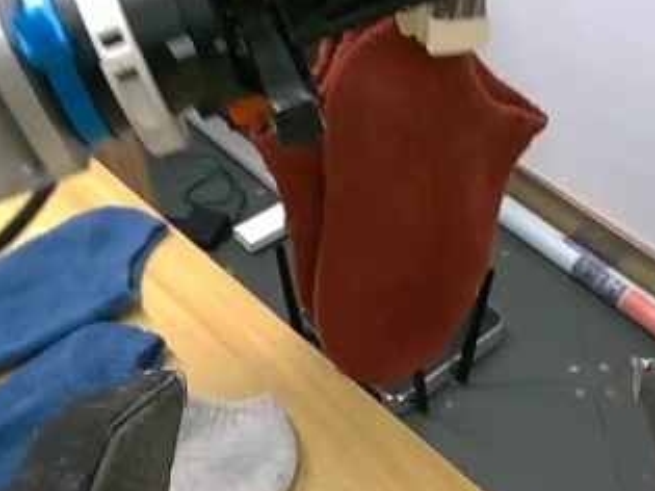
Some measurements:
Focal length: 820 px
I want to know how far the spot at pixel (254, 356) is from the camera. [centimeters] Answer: The spot at pixel (254, 356) sits about 44.2 cm away.
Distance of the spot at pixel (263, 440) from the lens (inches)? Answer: I'd say 15.6 in.
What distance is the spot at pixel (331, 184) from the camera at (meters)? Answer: Close to 0.377 m.
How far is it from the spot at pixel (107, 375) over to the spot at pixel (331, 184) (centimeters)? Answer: It's about 16.1 cm.
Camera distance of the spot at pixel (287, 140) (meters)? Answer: Roughly 0.230 m from the viewpoint.
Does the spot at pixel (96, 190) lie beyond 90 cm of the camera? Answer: No.
